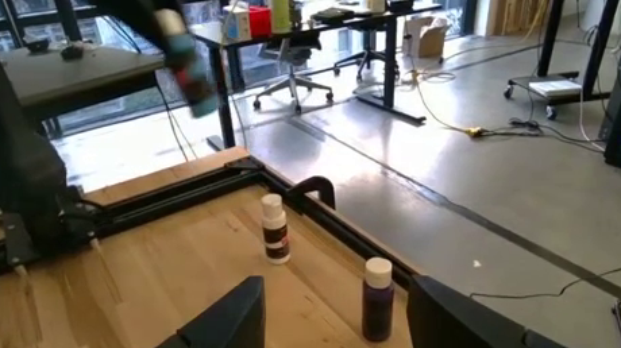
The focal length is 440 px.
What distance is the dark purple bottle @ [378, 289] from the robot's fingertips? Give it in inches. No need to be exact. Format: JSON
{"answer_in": 14}
